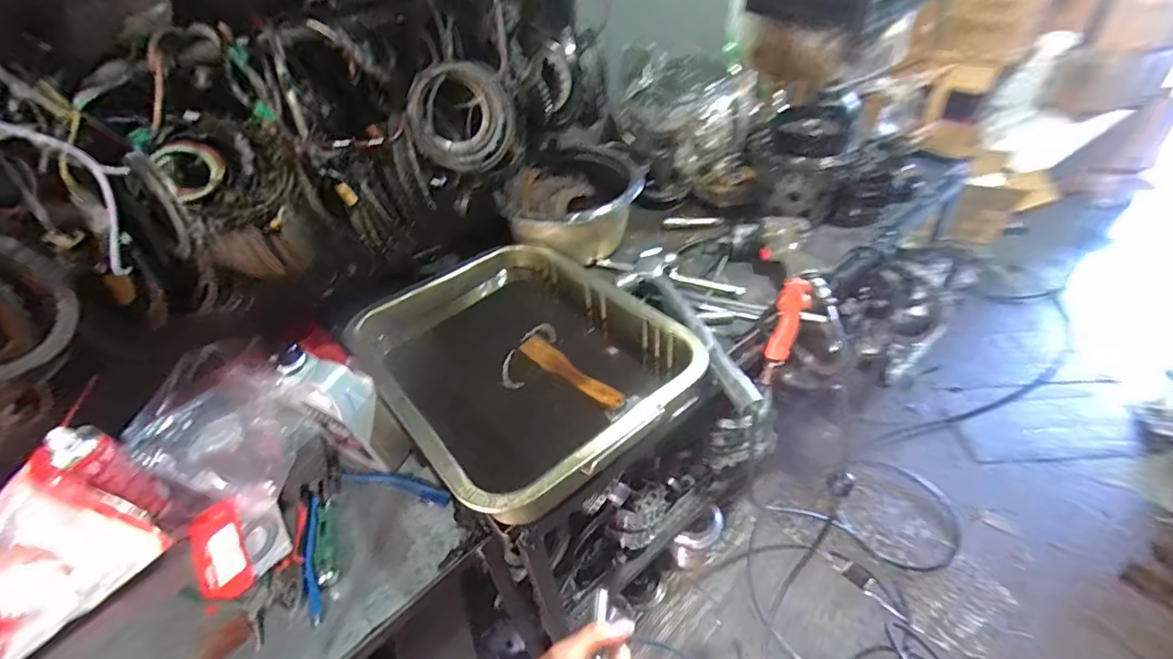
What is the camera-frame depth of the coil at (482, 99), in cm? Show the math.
Edges: (460, 60), (460, 174)
Real size across the view: about 18.4 cm
Apparent size = 174 - 60 = 114 px
Focal length: about 500 px
Depth = focal length * real size / apparent size = 500 * 18.4 / 114 = 80.7 cm
